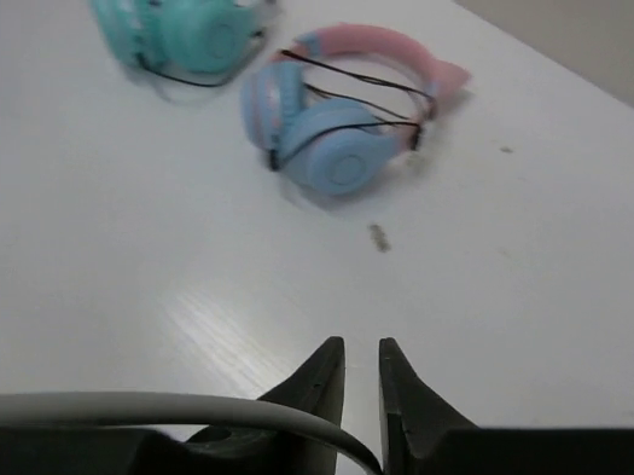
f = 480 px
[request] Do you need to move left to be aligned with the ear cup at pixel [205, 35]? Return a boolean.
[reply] true
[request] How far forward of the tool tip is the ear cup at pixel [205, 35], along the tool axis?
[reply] 40.0 cm
